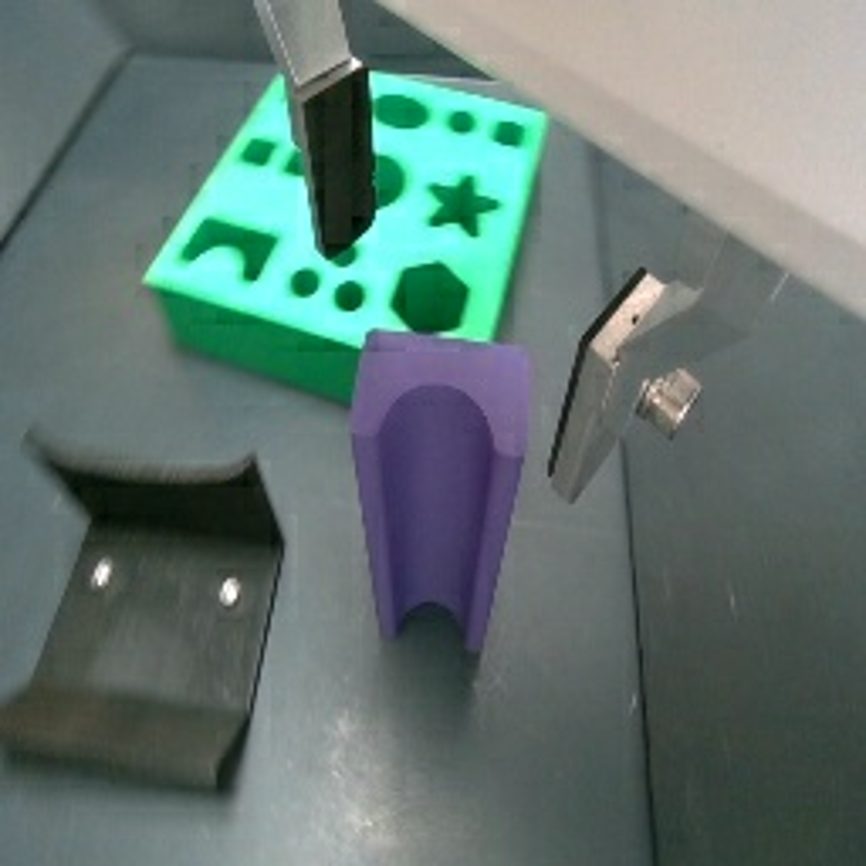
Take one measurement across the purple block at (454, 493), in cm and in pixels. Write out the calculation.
Real size ≈ 5.4 cm
Opposite edges: (360, 482), (511, 500)
Size in pixels = √((511 - 360)² + (500 - 482)²) = 152 px
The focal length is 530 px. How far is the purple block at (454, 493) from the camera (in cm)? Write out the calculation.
Depth = focal length · real size / size in pixels = 530 · 5.4 / 152 = 18.8 cm
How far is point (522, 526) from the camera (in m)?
0.33
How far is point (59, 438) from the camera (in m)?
0.35
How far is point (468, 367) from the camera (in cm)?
18.5
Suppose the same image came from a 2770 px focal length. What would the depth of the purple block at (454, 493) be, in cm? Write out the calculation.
Depth = focal length · real size / size in pixels = 2770 · 5.4 / 152 = 98.4 cm
